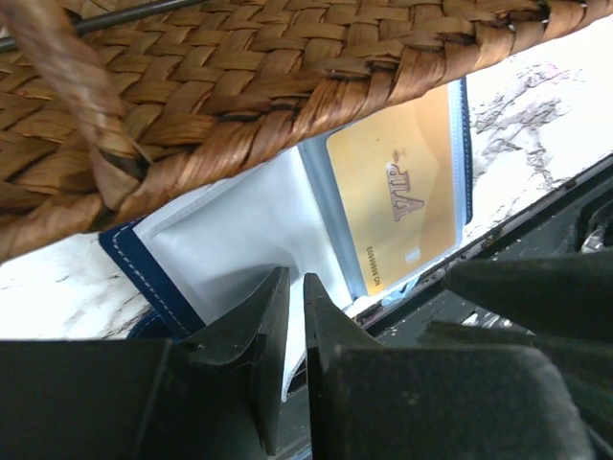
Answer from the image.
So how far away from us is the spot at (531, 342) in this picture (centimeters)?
Its depth is about 10.5 centimeters.
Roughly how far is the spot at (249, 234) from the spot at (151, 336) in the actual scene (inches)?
Estimated: 2.2 inches.
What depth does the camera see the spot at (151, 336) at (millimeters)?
144 millimeters, roughly.
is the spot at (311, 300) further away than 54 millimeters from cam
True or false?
true
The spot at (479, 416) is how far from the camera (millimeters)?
The spot at (479, 416) sits about 30 millimeters away.
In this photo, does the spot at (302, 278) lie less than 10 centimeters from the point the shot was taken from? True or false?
false
